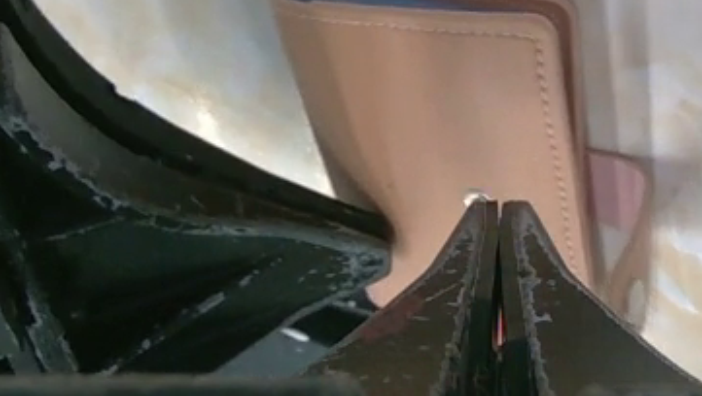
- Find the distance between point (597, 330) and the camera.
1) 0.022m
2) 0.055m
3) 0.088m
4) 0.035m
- 3)
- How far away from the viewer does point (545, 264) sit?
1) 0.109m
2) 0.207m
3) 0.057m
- 1)
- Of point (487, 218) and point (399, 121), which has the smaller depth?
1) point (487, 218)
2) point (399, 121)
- 1)
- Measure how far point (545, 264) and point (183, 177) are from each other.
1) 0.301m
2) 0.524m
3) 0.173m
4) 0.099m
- 4)
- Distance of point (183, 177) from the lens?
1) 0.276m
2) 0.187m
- 2)
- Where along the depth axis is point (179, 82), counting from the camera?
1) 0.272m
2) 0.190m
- 1)
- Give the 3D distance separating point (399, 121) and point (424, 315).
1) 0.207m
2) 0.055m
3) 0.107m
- 3)
